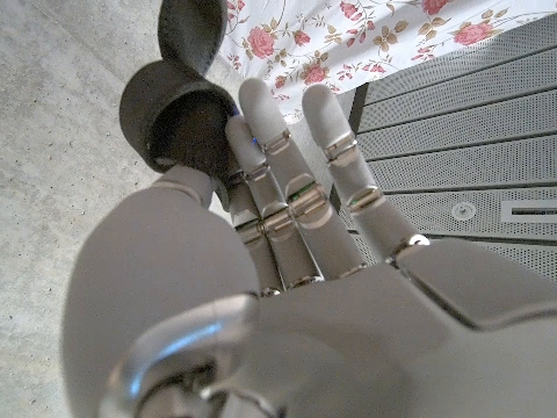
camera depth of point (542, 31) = 1149 millimeters
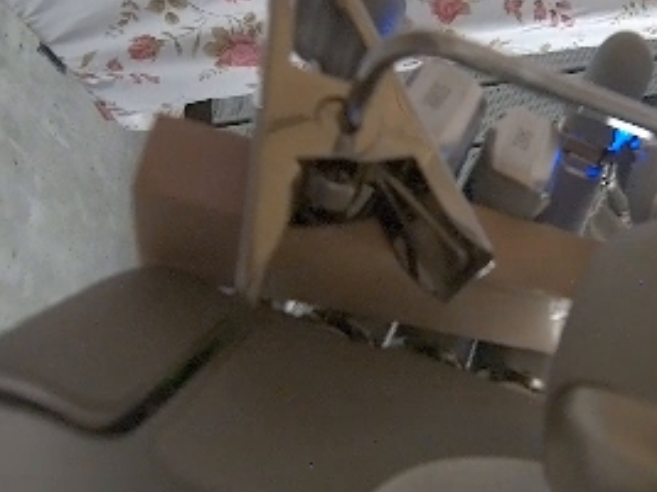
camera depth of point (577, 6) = 675 millimeters
